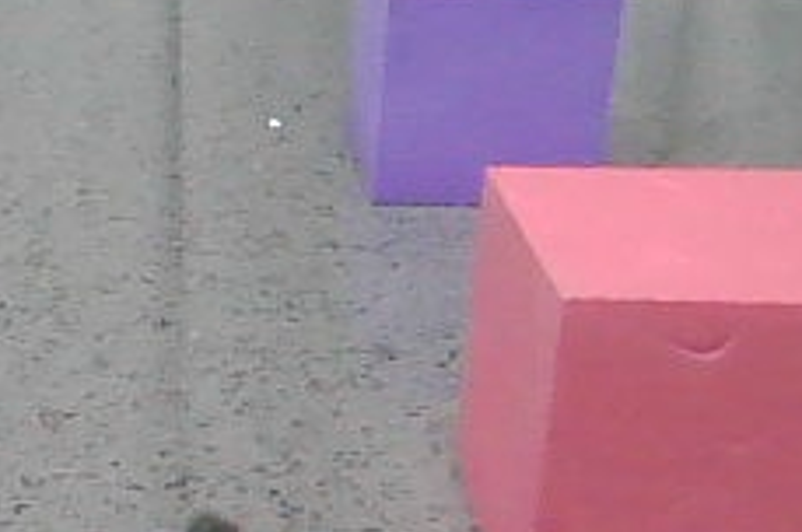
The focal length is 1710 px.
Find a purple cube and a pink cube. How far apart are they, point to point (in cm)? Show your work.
Purple cube: at (481, 33), depth ≈ 44.5 cm
Pink cube: at (705, 348), depth ≈ 25.8 cm
Gap across the image ≈ 7.3 cm
Depth gap = 44.5 - 25.8 = 18.7 cm
Distance = √(gap across the image² + depth gap²) = √(7.3² + 18.7²) = 20.1 cm
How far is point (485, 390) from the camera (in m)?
0.310
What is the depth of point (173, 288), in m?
0.407
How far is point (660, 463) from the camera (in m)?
0.266
